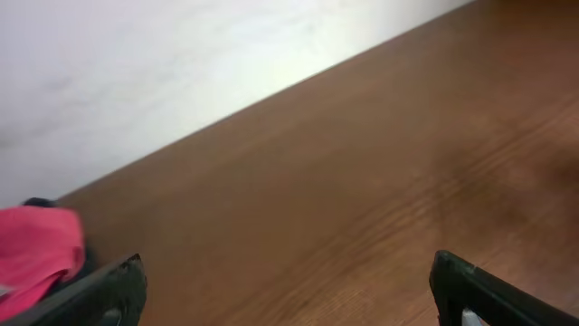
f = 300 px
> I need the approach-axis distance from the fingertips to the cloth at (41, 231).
16.1 cm
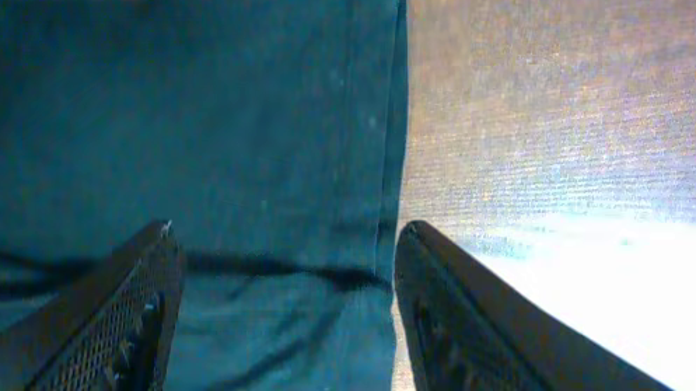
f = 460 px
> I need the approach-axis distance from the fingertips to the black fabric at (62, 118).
19.8 cm
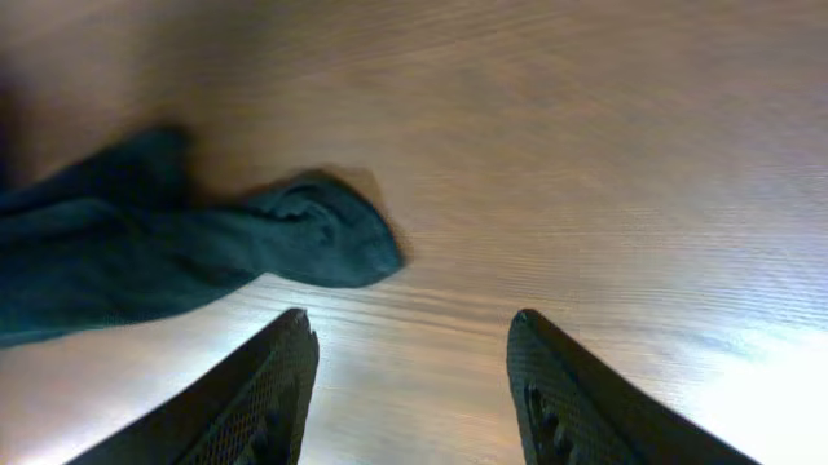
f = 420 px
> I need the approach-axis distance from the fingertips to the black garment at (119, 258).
23.8 cm
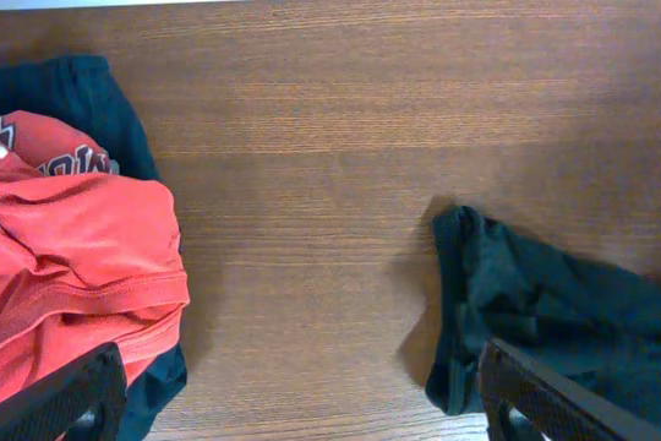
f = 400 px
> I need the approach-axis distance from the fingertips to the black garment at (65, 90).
26.8 cm
